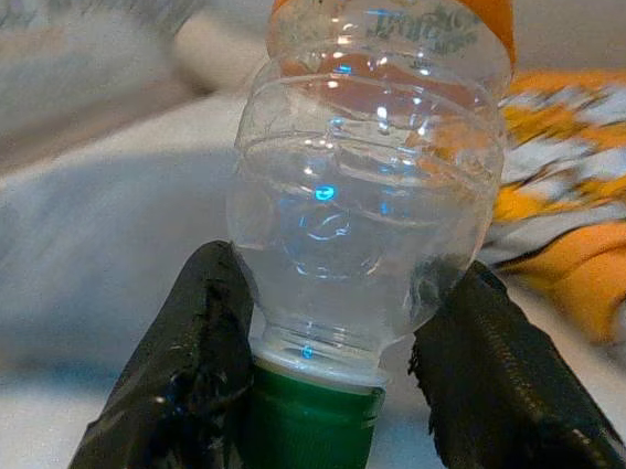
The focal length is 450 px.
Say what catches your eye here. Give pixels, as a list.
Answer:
- clear bottle (370,214)

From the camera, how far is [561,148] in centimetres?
67.1

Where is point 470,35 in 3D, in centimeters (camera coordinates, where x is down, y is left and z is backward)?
(-3.4, -2.7, -7.7)

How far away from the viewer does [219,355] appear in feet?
0.213

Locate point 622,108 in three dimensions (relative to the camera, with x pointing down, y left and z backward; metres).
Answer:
(-0.216, -0.529, -0.781)

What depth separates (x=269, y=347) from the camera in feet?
0.248

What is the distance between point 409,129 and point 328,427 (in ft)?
0.164

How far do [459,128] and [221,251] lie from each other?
0.156 ft

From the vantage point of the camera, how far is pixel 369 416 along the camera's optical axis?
77 millimetres

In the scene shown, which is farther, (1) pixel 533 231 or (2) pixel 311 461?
(1) pixel 533 231

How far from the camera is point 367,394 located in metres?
0.075

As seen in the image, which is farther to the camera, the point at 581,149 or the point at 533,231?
the point at 581,149

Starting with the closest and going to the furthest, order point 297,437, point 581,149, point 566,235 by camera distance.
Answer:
point 297,437 < point 566,235 < point 581,149

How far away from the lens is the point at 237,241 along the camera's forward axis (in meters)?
0.083

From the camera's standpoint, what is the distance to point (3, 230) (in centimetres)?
30.3

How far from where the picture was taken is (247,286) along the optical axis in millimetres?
81

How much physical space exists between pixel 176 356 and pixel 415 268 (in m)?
0.040
